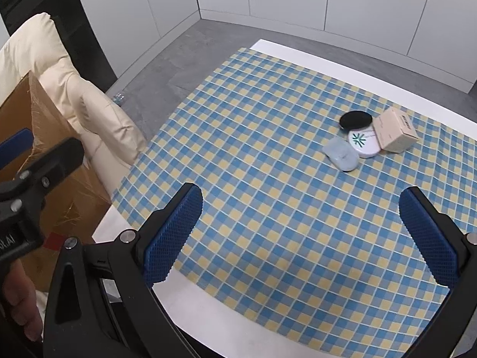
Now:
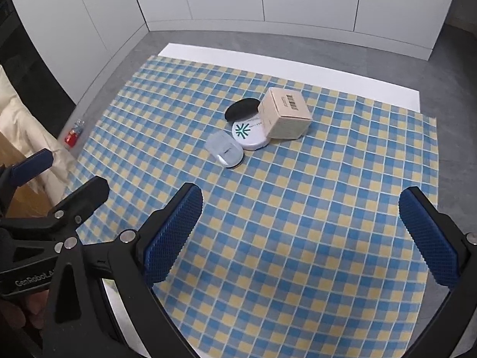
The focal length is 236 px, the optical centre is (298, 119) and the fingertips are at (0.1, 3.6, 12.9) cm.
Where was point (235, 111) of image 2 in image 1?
[352, 121]
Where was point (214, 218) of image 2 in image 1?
[331, 216]
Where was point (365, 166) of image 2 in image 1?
[448, 181]
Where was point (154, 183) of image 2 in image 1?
[264, 179]
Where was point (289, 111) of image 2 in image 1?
[407, 130]
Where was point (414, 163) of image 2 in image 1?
out of view
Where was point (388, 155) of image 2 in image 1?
[462, 175]
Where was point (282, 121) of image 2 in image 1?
[402, 138]
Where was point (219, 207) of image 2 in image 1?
[335, 206]
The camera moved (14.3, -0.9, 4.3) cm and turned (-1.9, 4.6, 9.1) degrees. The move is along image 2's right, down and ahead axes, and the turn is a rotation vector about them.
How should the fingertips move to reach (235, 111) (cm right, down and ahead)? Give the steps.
Same point in image 1: (352, 121)
Lens distortion: small
Corrected for the turn = (352, 121) rotated by (1.9, -4.6, -9.1) degrees = (332, 106)
Parallax in x = 332 - 235 = 97 px
Pixels from centre = 332 - 298 = 34 px
Depth = (focal length × move right - pixels from centre × move ahead) / parallax = (236 × 14.3 - 34 × 4.3) / 97 = (3374.8 - 146.2) / 97 = 3228.6 / 97 = 33.3 cm
Right of the camera ≈ -9.0 cm
Down from the camera ≈ -1.2 cm
From the fingertips = (right, down, depth) - fingertips = (-9.0, -1.2, 33.3) - (0.1, 3.6, 12.9) = (-9.1, -4.8, 20.4) cm
Is that point where the fingertips would close? no
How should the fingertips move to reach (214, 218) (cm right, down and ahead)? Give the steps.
Same point in image 1: (331, 216)
Lens distortion: too large to triangulate
Depth ≈ 26.0 cm
Right of the camera ≈ -10.4 cm
Down from the camera ≈ 12.3 cm
From the fingertips = (right, down, depth) - fingertips = (-10.4, 12.3, 26.0) - (0.1, 3.6, 12.9) = (-10.5, 8.7, 13.1) cm
Is that point where the fingertips would close? no
